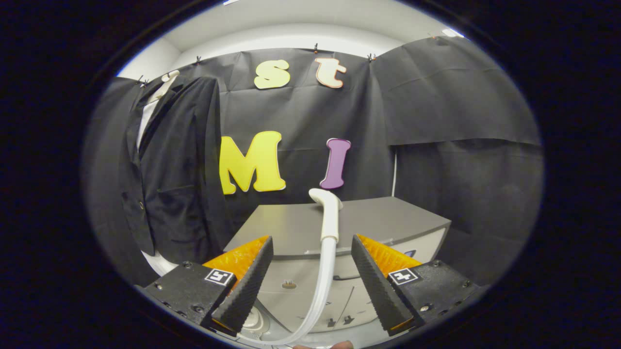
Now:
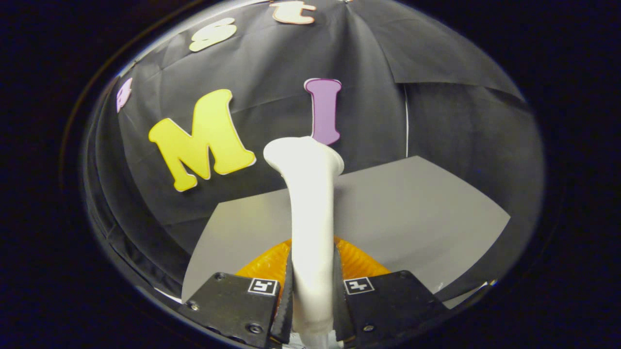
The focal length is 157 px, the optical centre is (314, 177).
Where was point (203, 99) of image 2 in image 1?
[261, 134]
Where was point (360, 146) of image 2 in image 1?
[357, 192]
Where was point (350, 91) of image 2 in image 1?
[356, 150]
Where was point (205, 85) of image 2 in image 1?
[263, 122]
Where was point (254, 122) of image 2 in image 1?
[290, 161]
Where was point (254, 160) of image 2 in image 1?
[284, 186]
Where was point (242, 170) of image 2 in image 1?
[273, 191]
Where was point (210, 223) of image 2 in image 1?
[256, 211]
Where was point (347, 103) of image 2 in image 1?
[352, 159]
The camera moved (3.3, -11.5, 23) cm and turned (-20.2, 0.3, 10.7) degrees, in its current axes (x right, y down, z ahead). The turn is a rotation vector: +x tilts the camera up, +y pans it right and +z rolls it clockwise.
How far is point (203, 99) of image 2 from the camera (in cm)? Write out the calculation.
In image 1: (261, 134)
Lens distortion: too large to triangulate
Estimated depth ≈ 33.2 cm
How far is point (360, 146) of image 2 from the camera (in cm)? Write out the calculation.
In image 1: (357, 192)
Lens distortion: too large to triangulate
Estimated depth ≈ 64.7 cm
